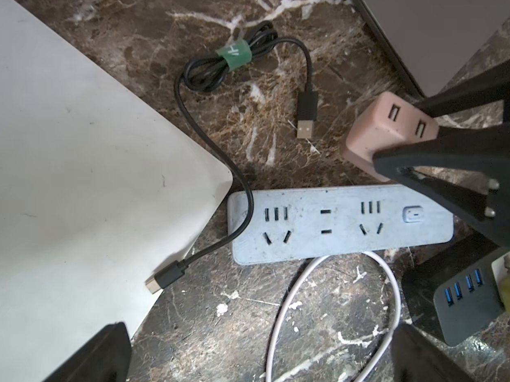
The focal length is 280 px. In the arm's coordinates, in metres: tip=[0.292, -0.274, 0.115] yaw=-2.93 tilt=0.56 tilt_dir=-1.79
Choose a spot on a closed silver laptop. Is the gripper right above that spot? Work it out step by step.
Closed silver laptop: pixel (16, 192)
Spot straight below the gripper: (220, 265)
Gap right in the image ≈ -0.115 m
Gap up in the image ≈ 0.048 m
Image right, in the arm's axes = (cos(yaw), sin(yaw)) = (cos(-2.93), sin(-2.93)) = (-0.978, -0.210)
Image up, in the arm's axes = (-sin(yaw), cos(yaw)) = (0.210, -0.978)
Move = gap right · image right + gap up · image up = -0.115 · (-0.978, -0.210) + 0.048 · (0.210, -0.978) = (0.123, -0.023) m
Target = tip + move = (0.292, -0.274) + (0.123, -0.023) = (0.415, -0.297) m
Distance to move = √(0.123² + (-0.023)²) = 0.125 m
Lined up (within 0.02 m)? 0.125 ≥ 0.02, so no
